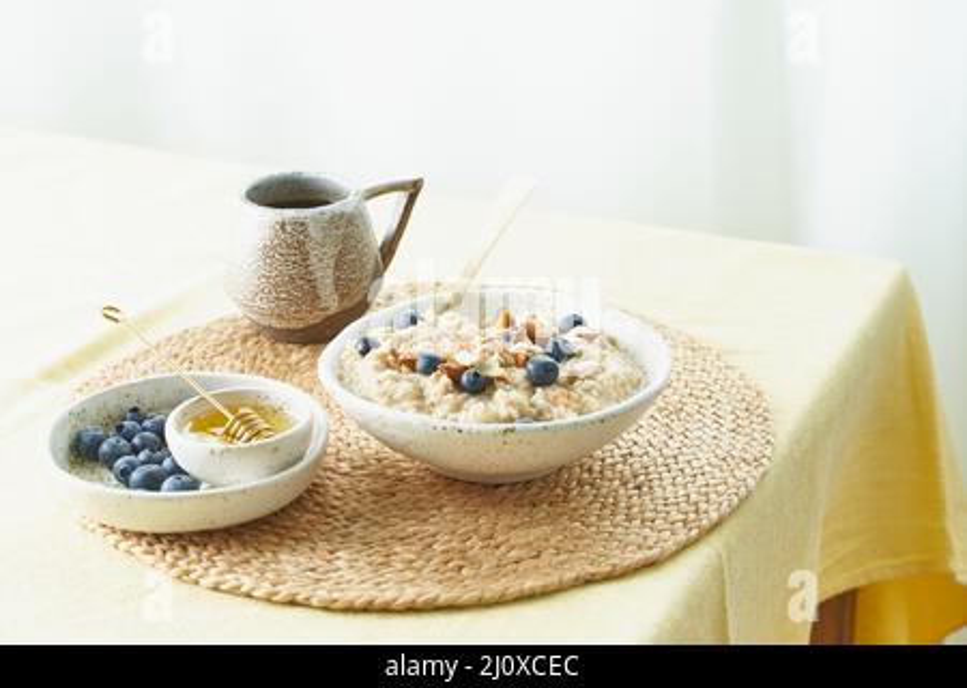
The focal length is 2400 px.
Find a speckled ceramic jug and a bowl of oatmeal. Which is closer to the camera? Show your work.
Speckled ceramic jug: pixel (310, 254), depth ≈ 135.9 cm
Bowl of oatmeal: pixel (495, 381), depth ≈ 121.5 cm
Compare the depths: 121.5 < 135.9
Answer: bowl of oatmeal
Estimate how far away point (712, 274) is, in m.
1.529
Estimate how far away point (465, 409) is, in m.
1.204
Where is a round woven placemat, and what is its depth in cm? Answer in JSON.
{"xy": [460, 523], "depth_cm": 120.0}
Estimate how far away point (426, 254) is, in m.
1.558
